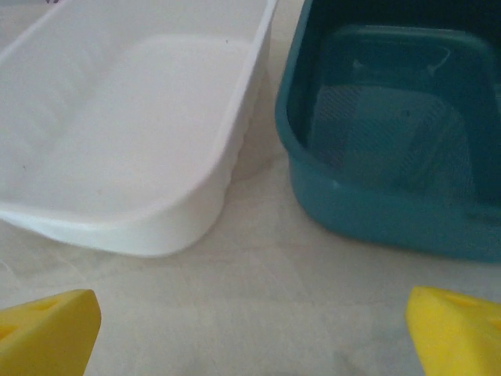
<question>To get the white tub at x=127, y=99 out of the picture by the longest sideways route, do I slide it left or right?
Options: right | left</question>
<answer>right</answer>
<question>Say someone nudges the white tub at x=127, y=99 straight away from the middle of the picture. Would it slide right or left?
Options: left | right</question>
<answer>left</answer>
